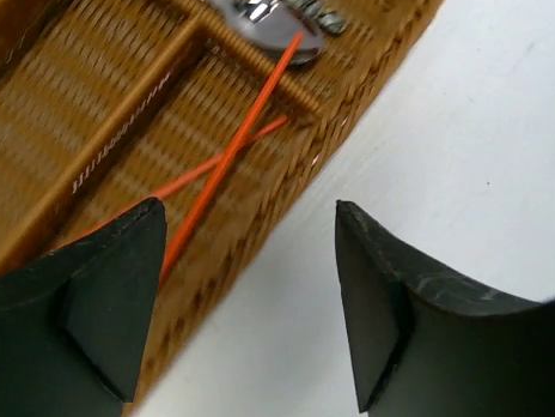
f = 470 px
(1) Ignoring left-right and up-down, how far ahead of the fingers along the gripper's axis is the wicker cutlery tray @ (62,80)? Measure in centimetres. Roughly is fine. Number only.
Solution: 14
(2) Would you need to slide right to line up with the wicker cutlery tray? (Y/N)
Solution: N
